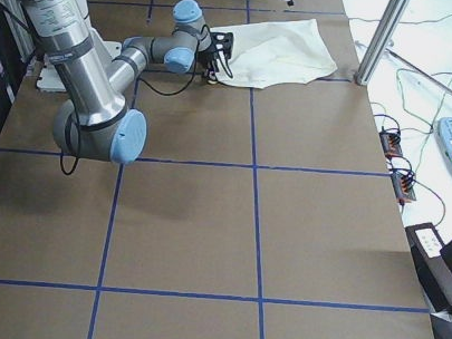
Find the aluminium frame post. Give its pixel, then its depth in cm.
(396, 8), 119.0 cm
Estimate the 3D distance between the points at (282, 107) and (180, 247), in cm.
61.2
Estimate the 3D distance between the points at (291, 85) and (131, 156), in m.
0.804
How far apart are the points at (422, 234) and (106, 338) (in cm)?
89.1
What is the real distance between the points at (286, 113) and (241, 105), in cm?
14.9
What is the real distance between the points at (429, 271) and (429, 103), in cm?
73.7
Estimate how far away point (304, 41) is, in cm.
152.9
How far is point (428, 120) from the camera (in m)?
1.479
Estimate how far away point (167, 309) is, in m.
0.988
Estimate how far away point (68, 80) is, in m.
0.764
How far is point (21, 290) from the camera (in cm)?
101.4
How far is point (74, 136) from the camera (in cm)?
87.9
